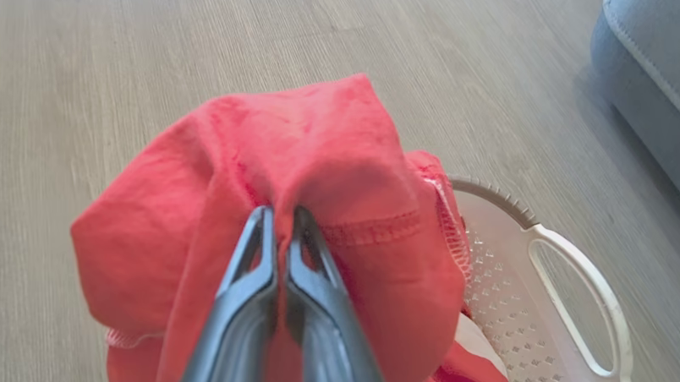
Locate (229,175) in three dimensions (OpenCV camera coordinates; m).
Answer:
(-0.029, -0.004, 0.106)

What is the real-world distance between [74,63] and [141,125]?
0.464 ft

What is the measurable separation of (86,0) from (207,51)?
0.205 metres

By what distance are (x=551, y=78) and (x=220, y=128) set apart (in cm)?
62.5

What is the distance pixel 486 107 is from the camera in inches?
22.69

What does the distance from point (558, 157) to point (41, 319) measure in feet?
2.029

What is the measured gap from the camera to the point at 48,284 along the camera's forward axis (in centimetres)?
38.5

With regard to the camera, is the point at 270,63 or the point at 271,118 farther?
the point at 270,63

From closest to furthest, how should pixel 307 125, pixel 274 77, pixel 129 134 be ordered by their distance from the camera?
1. pixel 307 125
2. pixel 129 134
3. pixel 274 77

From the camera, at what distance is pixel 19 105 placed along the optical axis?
18.09 inches

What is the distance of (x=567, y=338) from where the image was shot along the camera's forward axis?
0.308 m

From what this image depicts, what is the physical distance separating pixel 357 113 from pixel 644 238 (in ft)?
1.805

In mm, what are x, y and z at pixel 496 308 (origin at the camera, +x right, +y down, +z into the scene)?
(130, 98, 367)

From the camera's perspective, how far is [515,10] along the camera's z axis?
679 millimetres

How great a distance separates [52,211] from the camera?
1.362ft

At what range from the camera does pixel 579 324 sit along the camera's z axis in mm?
458

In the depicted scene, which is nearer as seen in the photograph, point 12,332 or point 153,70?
point 12,332

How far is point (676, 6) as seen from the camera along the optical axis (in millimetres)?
437

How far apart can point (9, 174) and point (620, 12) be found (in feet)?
2.386

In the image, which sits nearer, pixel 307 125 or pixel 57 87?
pixel 307 125

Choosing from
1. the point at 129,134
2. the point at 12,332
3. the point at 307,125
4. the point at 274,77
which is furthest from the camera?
the point at 274,77

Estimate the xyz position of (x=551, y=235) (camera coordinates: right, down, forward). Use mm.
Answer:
(146, 30, 307)

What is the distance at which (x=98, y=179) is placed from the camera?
1.443 ft
